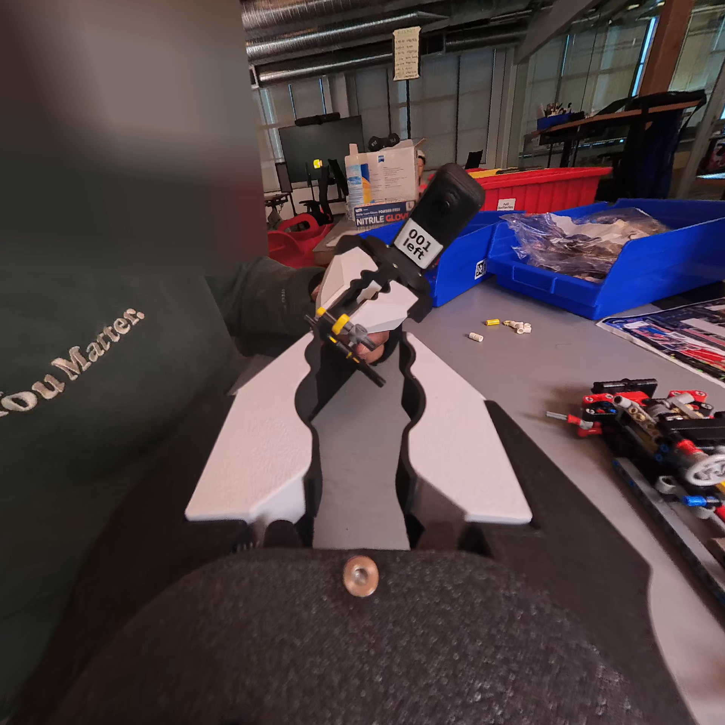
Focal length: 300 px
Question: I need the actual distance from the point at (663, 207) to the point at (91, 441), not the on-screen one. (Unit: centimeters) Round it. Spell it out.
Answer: eighty-one centimetres

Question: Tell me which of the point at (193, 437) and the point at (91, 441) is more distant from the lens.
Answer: the point at (91, 441)

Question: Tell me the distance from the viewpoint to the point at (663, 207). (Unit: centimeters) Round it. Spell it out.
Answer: fifty-one centimetres

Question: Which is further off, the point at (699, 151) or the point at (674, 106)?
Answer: the point at (699, 151)

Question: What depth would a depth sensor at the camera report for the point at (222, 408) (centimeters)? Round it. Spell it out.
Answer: nine centimetres

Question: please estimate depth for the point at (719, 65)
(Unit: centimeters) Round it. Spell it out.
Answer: three hundred eighty-two centimetres

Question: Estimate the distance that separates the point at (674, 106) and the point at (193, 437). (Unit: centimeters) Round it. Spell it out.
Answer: three hundred seventy-seven centimetres

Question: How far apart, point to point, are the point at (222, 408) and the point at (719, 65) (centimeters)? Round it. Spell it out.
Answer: six hundred ninety-six centimetres

